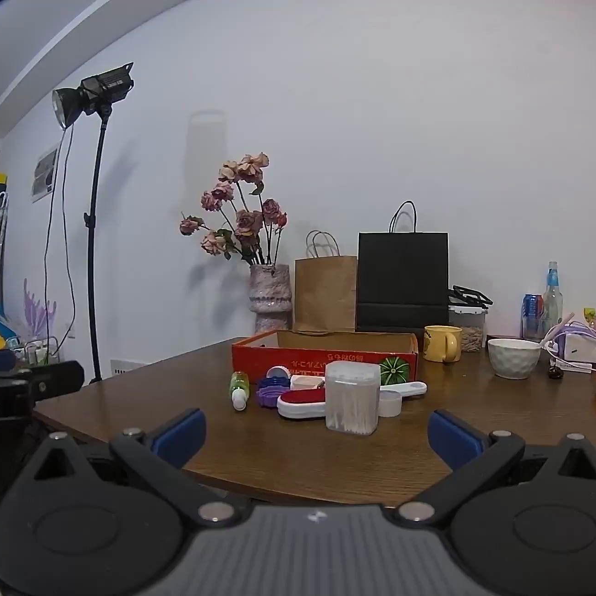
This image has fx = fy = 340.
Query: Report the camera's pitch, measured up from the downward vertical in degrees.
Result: 87 degrees
